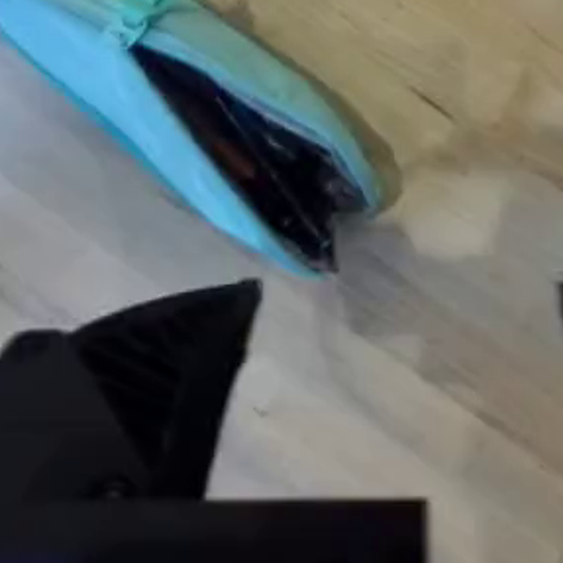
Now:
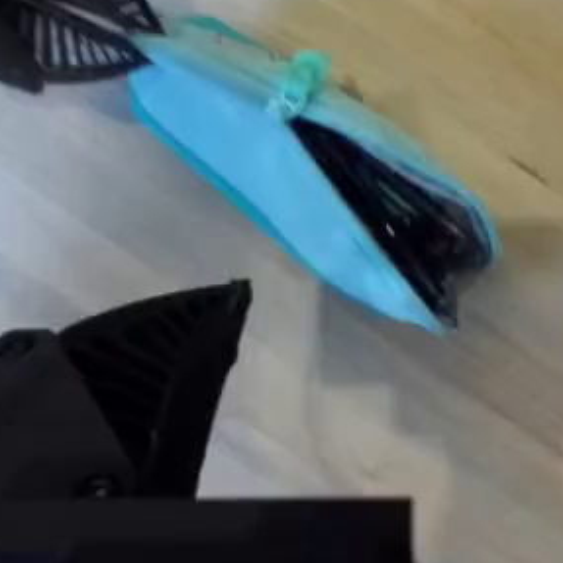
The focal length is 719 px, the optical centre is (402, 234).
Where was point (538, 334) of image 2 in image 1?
[438, 280]
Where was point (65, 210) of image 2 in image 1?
out of view
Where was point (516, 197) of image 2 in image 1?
[420, 133]
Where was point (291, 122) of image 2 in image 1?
[132, 50]
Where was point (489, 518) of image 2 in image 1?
[383, 465]
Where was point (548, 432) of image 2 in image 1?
[445, 381]
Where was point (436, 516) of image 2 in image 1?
[329, 461]
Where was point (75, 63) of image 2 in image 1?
out of view
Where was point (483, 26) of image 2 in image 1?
out of view
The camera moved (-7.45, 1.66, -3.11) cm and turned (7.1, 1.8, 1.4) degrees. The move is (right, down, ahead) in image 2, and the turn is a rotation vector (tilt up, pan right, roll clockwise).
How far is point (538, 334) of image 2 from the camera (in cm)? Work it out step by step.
Match in image 1: (438, 280)
Lens distortion: small
Corrected for the turn = (438, 280) rotated by (-7.1, -1.8, -1.4) degrees = (418, 370)
Parallax in x = 418 - 538 = -120 px
Pixels from centre = 418 - 402 = 16 px
Depth = (focal length * move right - pixels from centre * move ahead) / parallax = (719 * (-7.45) - 16 * (-3.11)) / (-120) = (-5356.55 - (-49.76)) / (-120) = -5306.79 / (-120) = 44.2 cm
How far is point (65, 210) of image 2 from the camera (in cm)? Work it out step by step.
Match in image 1: out of view, so can't triangulate
Estimated depth ≈ 45.2 cm
